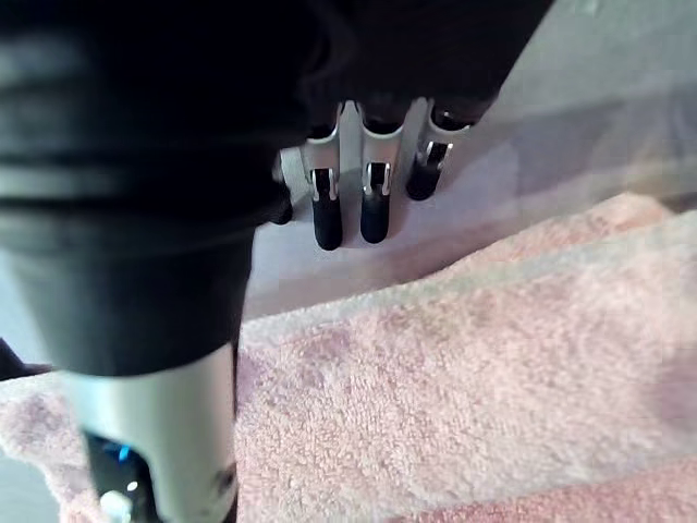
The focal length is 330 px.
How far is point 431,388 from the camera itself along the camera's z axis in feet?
0.46

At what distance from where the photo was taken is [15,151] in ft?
0.14

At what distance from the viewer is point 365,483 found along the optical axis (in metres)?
0.14

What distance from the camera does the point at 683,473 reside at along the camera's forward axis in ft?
0.43

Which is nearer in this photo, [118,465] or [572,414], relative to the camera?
[118,465]

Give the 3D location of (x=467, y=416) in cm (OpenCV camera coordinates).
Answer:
(5.4, 6.0, 13.9)

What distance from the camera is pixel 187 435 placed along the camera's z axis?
62mm

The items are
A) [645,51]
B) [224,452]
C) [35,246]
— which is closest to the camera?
[35,246]

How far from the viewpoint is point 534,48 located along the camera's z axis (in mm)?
120

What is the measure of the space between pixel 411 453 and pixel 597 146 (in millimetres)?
150

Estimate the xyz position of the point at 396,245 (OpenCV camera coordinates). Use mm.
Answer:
(27, -13, 153)

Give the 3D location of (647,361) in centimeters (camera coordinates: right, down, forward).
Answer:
(12.4, 3.5, 13.1)

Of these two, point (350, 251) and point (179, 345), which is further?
point (350, 251)

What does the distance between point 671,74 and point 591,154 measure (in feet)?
0.13

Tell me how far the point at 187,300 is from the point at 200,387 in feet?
0.06

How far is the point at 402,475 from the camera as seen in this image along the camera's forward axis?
0.14m

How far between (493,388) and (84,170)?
15.0 centimetres

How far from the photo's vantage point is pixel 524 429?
13.6cm

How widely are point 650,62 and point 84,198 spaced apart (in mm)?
186

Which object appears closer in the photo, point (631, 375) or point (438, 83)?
point (438, 83)

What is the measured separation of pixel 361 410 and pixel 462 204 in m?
0.10

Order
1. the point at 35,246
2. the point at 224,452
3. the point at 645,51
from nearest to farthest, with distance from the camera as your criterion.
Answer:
the point at 35,246
the point at 224,452
the point at 645,51

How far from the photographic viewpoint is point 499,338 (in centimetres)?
13.9
